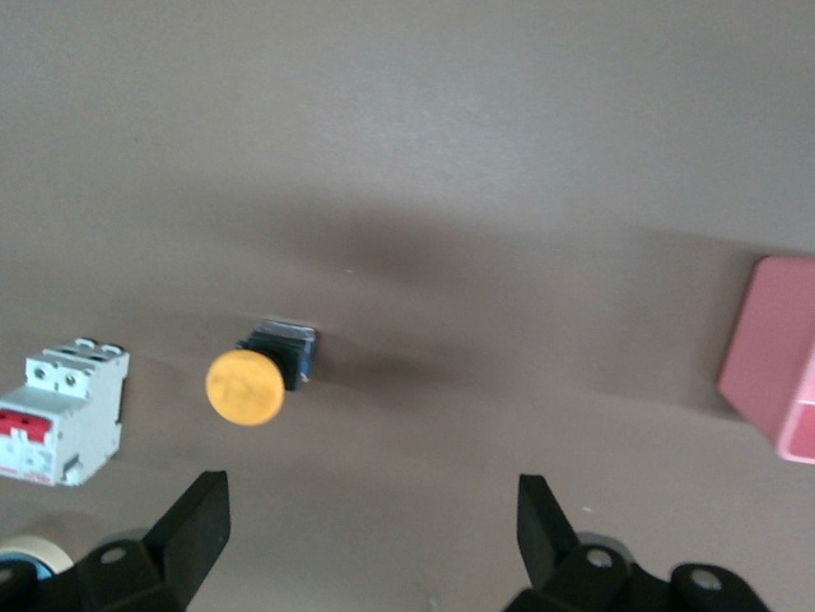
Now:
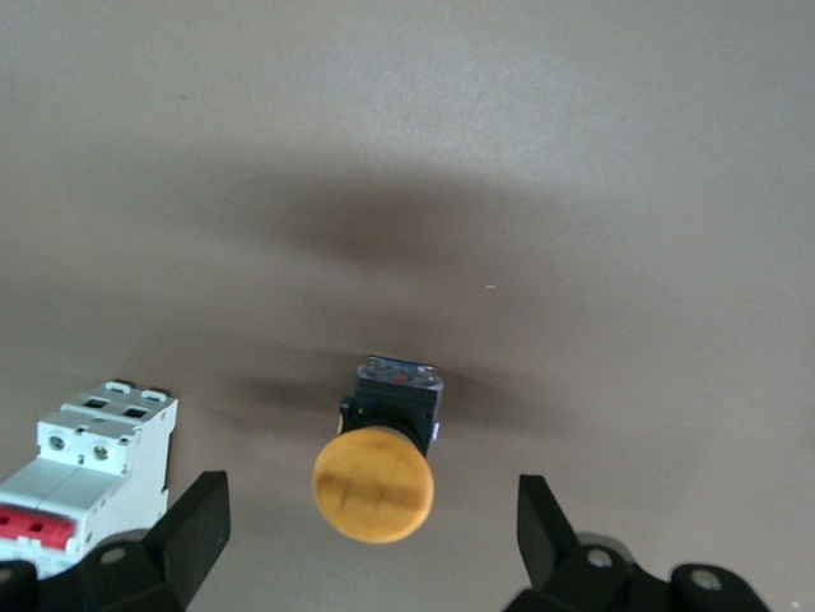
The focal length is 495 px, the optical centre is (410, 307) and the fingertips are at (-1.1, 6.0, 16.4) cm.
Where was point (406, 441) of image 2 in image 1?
[265, 358]
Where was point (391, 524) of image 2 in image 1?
[255, 411]
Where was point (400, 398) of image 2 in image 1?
[278, 343]
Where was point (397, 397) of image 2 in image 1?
[277, 342]
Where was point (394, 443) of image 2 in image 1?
[257, 357]
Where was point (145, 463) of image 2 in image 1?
[103, 395]
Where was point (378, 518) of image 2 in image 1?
[247, 406]
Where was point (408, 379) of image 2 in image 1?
[289, 333]
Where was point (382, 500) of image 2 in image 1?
[249, 394]
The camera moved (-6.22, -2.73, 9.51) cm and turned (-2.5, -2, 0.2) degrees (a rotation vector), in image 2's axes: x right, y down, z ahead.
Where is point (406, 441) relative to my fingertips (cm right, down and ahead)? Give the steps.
Match in image 1: (265, 358)
Lens distortion: small
With the camera's turn undone = (265, 358) rotated by (2.5, 2, -0.2) degrees = (284, 336)
Shift in x = 284 - 406 = -122 px
Pixels from centre = 284 - 410 = -126 px
Depth = (focal length · move right - pixels from centre · move ahead) / shift = (495 · (-6.22) - (-126) · 9.51) / (-122) = (-3078.9 - (-1198.26)) / (-122) = -1880.64 / (-122) = 15.4 cm
Right of the camera = (x - centre x) · depth / focal length = (406 - 410) · 15.4 / 495 = -0.1 cm
Down from the camera = (y - centre y) · depth / focal length = (441 - 307) · 15.4 / 495 = 4.2 cm
From the fingertips = (right, down, depth) - fingertips = (-0.1, 4.2, 15.4) - (-1.1, 6.0, 16.4) = (1.0, -1.8, -1.0) cm
Would closing now pinch that exact spot? no
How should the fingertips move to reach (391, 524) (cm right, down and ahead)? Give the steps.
Match in image 1: (255, 411)
Lens distortion: small
With the camera's turn undone = (255, 411) rotated by (2.5, 2, -0.2) degrees = (275, 388)
Shift in y = 388 - 524 = -136 px
Pixels from centre = 388 - 307 = 81 px
Depth = (focal length · move down - pixels from centre · move ahead) / shift = (495 · (-2.73) - 81 · 9.51) / (-136) = (-1351.35 - 770.31) / (-136) = -2121.66 / (-136) = 15.6 cm
Right of the camera = (x - centre x) · depth / focal length = (391 - 410) · 15.6 / 495 = -0.6 cm
Down from the camera = (y - centre y) · depth / focal length = (524 - 307) · 15.6 / 495 = 6.8 cm
From the fingertips = (right, down, depth) - fingertips = (-0.6, 6.8, 15.6) - (-1.1, 6.0, 16.4) = (0.5, 0.8, -0.8) cm
Would closing now pinch that exact spot? yes
